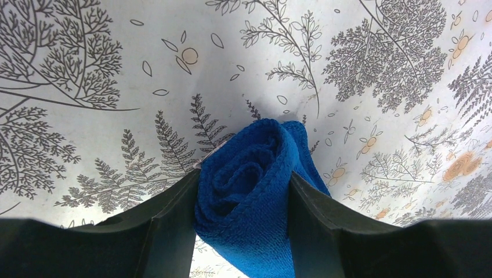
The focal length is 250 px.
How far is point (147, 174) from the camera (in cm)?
13.6
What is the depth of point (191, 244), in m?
0.116
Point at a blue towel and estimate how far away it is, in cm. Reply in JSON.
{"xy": [246, 171], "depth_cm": 13.1}
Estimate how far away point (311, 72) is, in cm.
14.3
